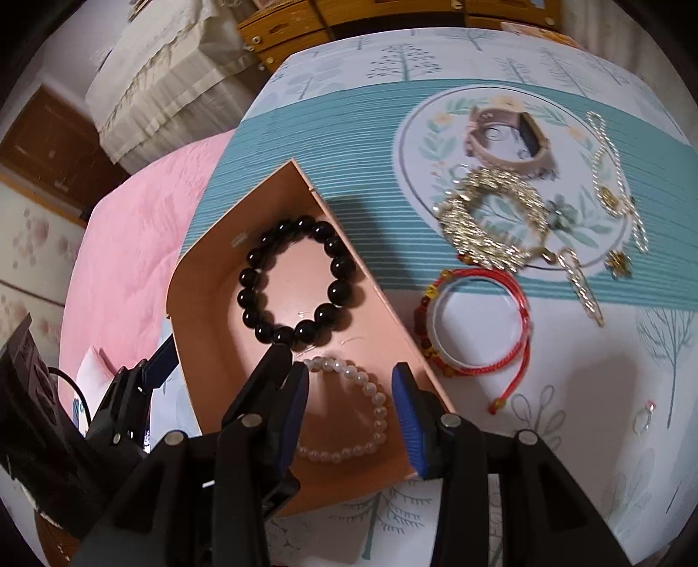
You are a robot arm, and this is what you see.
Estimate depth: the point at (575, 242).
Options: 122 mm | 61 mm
122 mm
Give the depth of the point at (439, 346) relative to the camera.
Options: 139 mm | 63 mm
139 mm
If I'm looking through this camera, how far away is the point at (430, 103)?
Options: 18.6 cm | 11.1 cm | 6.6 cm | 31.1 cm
18.6 cm
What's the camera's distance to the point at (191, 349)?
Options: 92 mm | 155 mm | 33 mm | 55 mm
155 mm
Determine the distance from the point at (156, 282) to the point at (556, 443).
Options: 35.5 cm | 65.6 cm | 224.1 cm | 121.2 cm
65.6 cm
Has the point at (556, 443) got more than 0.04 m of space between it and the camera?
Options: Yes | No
Yes
